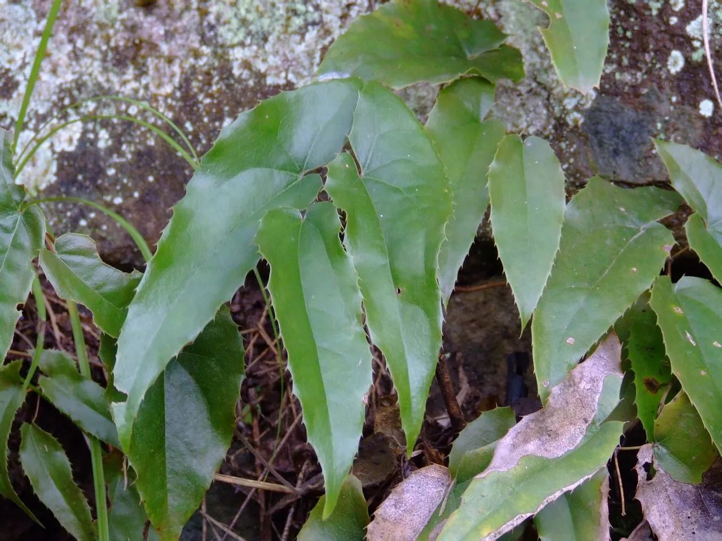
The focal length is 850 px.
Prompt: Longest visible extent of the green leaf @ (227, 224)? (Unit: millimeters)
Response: 105 millimeters

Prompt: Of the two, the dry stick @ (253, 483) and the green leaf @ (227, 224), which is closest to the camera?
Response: The green leaf

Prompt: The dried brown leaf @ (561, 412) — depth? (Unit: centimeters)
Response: 24.3 centimeters

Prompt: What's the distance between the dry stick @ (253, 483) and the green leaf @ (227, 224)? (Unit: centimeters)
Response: 10.7 centimeters

